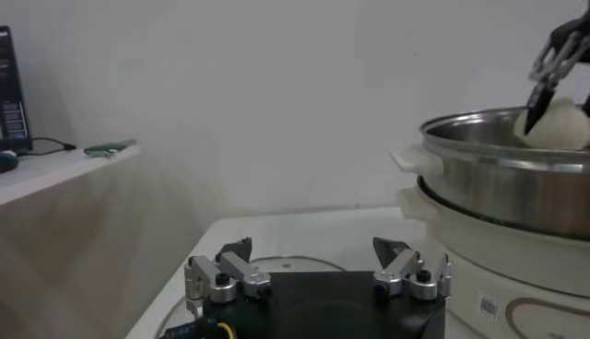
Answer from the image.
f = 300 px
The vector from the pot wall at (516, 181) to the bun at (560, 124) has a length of 16.5 centimetres.
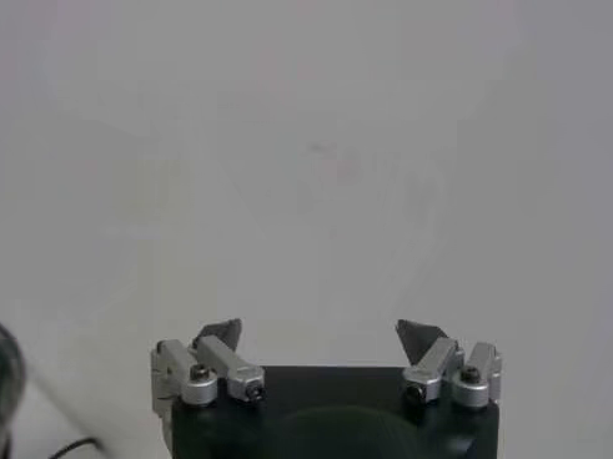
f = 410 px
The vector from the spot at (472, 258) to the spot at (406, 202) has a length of 7.1 centimetres.
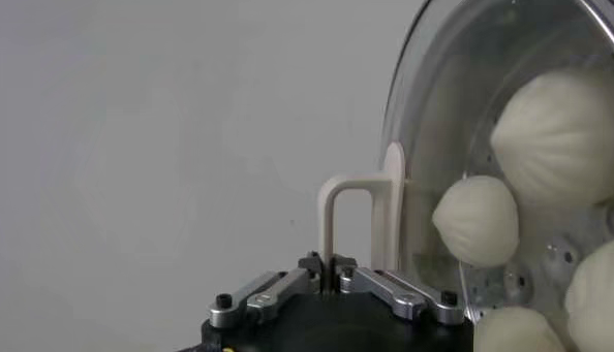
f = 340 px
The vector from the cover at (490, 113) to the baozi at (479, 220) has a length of 9.4 centimetres.
